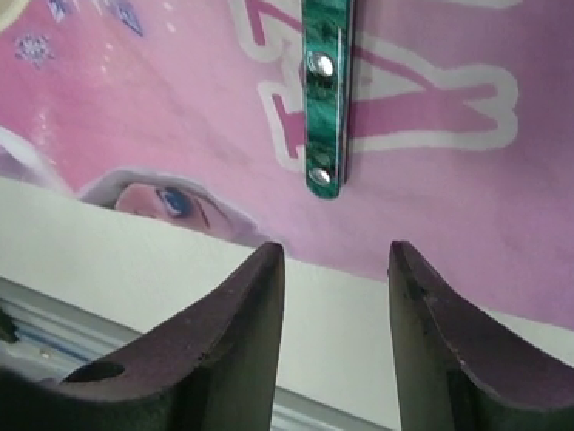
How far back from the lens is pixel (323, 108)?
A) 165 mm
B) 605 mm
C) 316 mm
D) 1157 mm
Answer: A) 165 mm
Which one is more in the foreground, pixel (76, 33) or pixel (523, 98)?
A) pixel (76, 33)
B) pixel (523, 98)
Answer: B) pixel (523, 98)
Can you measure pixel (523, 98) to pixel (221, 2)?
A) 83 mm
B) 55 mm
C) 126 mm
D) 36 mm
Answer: A) 83 mm
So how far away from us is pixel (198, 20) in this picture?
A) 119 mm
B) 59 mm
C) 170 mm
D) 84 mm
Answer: C) 170 mm
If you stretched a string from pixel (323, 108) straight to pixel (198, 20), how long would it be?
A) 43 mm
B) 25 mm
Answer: A) 43 mm
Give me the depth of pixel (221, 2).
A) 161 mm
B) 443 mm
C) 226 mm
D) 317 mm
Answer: A) 161 mm
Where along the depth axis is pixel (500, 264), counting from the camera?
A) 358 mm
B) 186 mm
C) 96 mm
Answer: B) 186 mm
